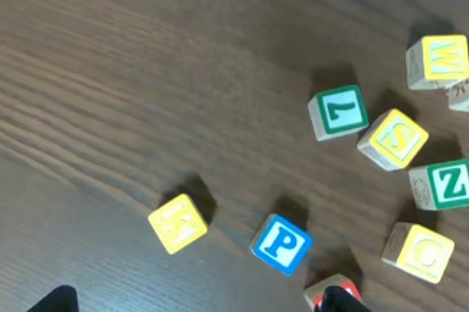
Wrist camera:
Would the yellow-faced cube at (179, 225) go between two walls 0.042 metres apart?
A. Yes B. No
A
